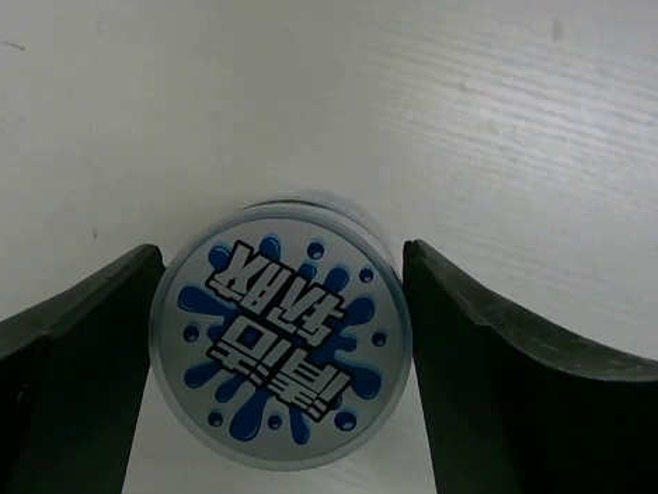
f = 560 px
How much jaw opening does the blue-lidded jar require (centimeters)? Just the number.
6.2

